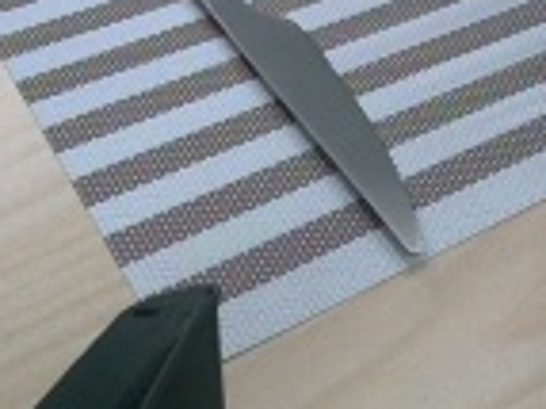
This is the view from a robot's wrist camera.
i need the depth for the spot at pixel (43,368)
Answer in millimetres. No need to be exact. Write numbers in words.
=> One hundred ninety-six millimetres
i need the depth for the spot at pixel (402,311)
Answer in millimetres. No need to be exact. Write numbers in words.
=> One hundred ninety-seven millimetres
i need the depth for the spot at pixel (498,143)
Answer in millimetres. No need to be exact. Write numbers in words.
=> Two hundred thirty-one millimetres
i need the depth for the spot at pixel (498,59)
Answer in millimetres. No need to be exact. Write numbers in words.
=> Two hundred fifty-five millimetres
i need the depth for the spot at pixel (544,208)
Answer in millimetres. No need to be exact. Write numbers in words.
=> Two hundred fifteen millimetres
